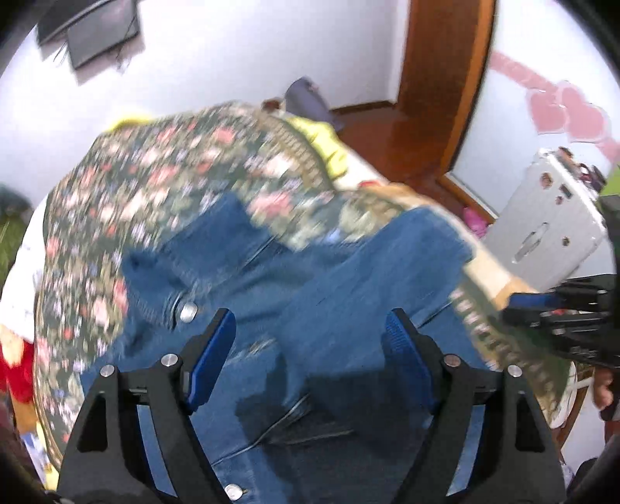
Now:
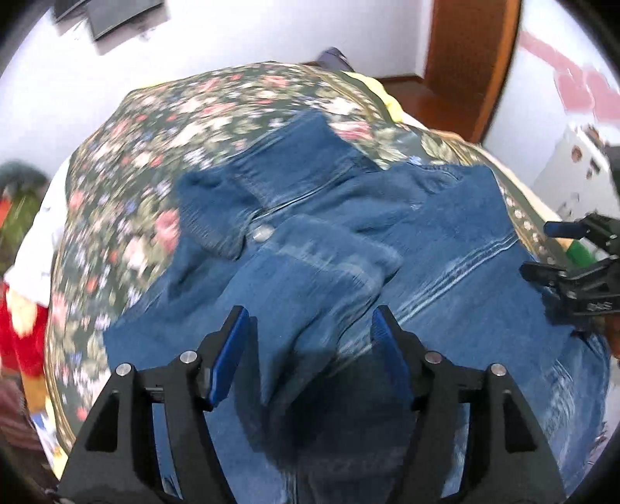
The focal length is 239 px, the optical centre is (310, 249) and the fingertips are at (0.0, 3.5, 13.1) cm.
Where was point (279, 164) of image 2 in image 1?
[200, 250]
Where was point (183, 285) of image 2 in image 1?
[135, 346]
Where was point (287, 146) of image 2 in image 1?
[206, 233]
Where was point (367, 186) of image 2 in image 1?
[272, 272]
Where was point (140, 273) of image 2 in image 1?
[105, 328]
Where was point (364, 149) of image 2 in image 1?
[280, 228]
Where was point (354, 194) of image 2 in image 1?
[262, 280]
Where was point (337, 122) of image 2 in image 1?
[262, 196]
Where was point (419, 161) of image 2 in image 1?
[334, 237]
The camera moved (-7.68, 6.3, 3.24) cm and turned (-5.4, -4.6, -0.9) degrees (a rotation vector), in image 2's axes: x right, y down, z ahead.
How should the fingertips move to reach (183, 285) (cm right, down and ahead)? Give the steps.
Match in image 1: (135, 346)
Lens distortion: too large to triangulate
Depth by eye ≈ 22.7 cm
Right of the camera ≈ -13.6 cm
Down from the camera ≈ 3.8 cm
Offset = (right, down, depth) - fingertips = (-13.6, 3.8, 22.7) - (0.0, 3.5, 13.1) = (-13.6, 0.3, 9.6) cm
Between the fingers? no
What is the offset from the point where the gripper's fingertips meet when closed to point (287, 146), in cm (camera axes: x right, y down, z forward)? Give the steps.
Match in image 1: (206, 233)
Lens distortion: too large to triangulate
Depth by eye ≈ 23.1 cm
Right of the camera ≈ -2.4 cm
Down from the camera ≈ -10.7 cm
Offset = (right, down, depth) - fingertips = (-2.4, -10.7, 23.1) - (0.0, 3.5, 13.1) = (-2.4, -14.2, 10.0) cm
Between the fingers? no
